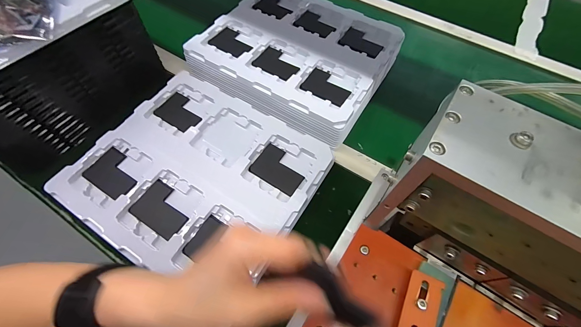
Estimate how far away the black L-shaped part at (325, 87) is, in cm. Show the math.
Opposite edges: (307, 77), (348, 97)
Actual span: about 7.6 cm
Span in pixels = sqrt((348 - 307)^2 + (97 - 77)^2) = 46 px
Focal length: about 270 px
Depth = focal length * actual span / span in pixels = 270 * 7.6 / 46 = 44.6 cm
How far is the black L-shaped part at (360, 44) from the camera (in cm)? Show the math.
Opposite edges: (343, 34), (381, 50)
Actual span: about 7.7 cm
Span in pixels = sqrt((381 - 343)^2 + (50 - 34)^2) = 41 px
Depth = focal length * actual span / span in pixels = 270 * 7.7 / 41 = 50.7 cm
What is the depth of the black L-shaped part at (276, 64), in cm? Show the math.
Opposite edges: (259, 54), (296, 73)
Actual span: about 7.2 cm
Span in pixels = sqrt((296 - 259)^2 + (73 - 54)^2) = 42 px
Depth = focal length * actual span / span in pixels = 270 * 7.2 / 42 = 46.3 cm
